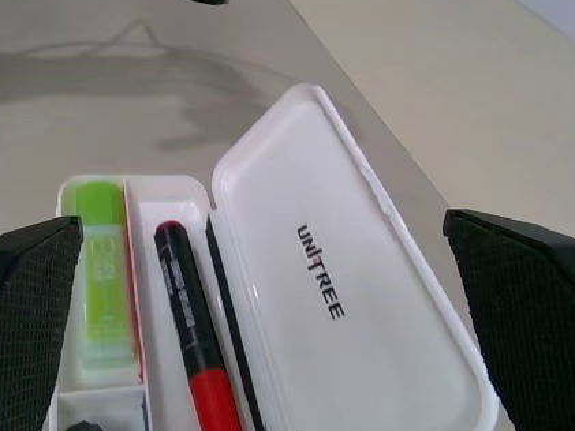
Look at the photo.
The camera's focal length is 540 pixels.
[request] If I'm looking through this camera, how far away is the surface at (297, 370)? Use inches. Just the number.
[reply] 9.2
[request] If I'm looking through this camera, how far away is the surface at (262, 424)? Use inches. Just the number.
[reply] 9.5
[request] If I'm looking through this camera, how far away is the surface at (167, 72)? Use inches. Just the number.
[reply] 17.5
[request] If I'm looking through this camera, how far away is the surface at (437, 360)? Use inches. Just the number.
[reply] 7.2
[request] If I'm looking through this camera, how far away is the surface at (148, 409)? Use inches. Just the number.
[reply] 9.0
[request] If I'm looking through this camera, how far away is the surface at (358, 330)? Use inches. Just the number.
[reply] 8.4
